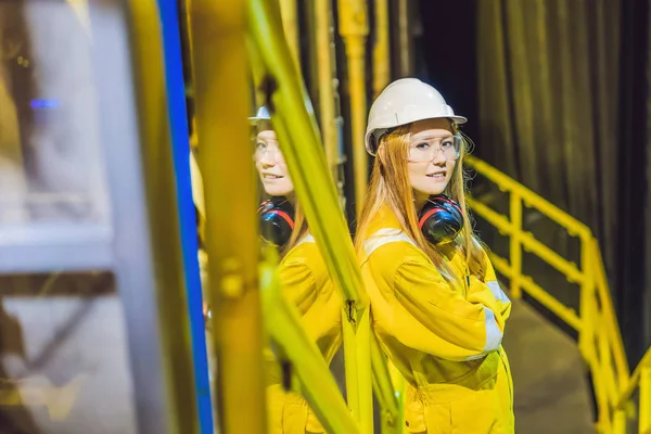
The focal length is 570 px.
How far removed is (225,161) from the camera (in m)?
0.49

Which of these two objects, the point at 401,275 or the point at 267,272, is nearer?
the point at 267,272

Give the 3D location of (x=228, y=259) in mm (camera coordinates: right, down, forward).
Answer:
(-85, 38, 496)

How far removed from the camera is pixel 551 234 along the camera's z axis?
2152mm

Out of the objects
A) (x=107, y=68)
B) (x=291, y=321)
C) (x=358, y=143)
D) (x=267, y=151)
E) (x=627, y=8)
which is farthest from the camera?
(x=627, y=8)

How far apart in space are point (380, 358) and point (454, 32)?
3.77 feet

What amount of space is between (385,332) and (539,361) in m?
0.90

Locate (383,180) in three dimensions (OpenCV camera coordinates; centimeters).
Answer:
(14, -8, 132)

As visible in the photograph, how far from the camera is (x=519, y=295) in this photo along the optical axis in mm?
2193

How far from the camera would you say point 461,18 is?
190 cm

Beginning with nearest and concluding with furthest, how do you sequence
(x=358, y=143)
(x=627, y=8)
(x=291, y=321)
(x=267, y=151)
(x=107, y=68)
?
(x=107, y=68) < (x=291, y=321) < (x=267, y=151) < (x=358, y=143) < (x=627, y=8)

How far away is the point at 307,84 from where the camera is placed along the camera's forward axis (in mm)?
1457

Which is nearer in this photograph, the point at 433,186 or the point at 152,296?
the point at 152,296

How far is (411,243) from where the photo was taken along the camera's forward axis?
127 cm

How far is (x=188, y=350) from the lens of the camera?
1.71ft

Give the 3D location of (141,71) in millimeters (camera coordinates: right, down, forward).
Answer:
(-149, -118, 457)

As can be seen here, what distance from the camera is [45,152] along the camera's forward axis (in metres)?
0.64

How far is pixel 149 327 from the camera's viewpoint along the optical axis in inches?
20.7

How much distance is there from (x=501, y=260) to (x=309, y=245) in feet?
3.84

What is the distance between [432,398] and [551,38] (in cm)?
125

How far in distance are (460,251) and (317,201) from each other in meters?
0.70

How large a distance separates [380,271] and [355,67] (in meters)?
0.60

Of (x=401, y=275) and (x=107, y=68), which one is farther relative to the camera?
(x=401, y=275)
